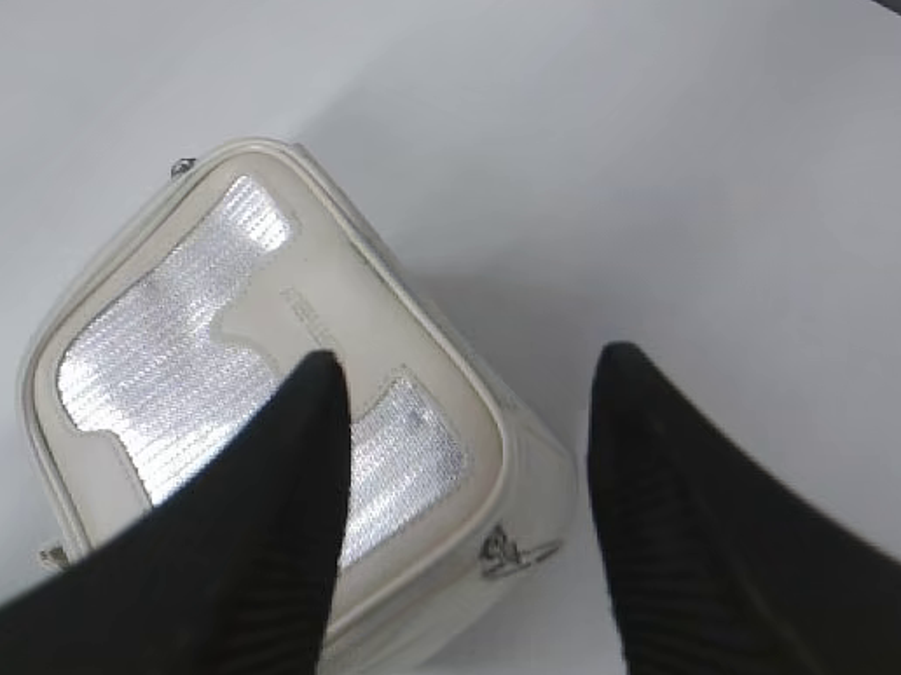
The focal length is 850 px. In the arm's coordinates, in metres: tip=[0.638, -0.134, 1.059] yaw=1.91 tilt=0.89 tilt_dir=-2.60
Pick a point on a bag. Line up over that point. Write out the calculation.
Bag: pixel (145, 290)
Going straight down, the gripper lands at: (609, 556)
Gap right in the picture ~ -0.155 m
Gap up in the picture ~ 0.090 m
Picture right, in the arm's axes = (cos(yaw), sin(yaw)) = (cos(1.91), sin(1.91)) = (-0.333, 0.943)
Picture up, in the arm's axes = (-sin(yaw), cos(yaw)) = (-0.943, -0.333)
Move = gap right * picture right + gap up * picture up = -0.155 * (-0.333, 0.943) + 0.090 * (-0.943, -0.333) = (-0.033, -0.176) m
Target = tip + move = (0.638, -0.134) + (-0.033, -0.176) = (0.605, -0.310) m
Distance to move = sqrt((-0.033)**2 + (-0.176)**2) = 0.179 m
Already lined up (within 0.02 m)? 0.179 >= 0.02, so no
